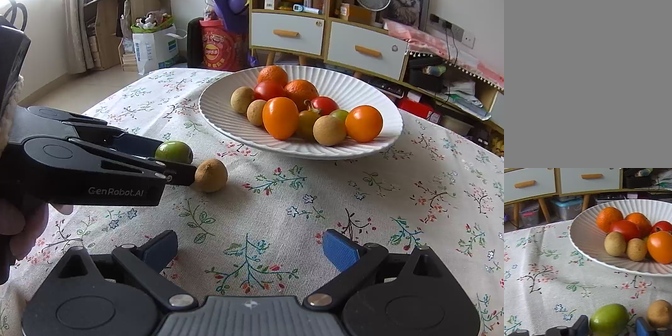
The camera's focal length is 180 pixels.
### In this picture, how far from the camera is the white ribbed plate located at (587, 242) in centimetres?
22.5

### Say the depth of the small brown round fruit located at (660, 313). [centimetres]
14.0

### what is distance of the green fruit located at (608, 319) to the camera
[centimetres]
13.7

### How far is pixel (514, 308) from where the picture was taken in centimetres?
18.3

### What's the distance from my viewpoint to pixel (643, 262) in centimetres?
20.2

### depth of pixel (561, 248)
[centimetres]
28.0

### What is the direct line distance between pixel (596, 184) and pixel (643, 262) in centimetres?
97.4

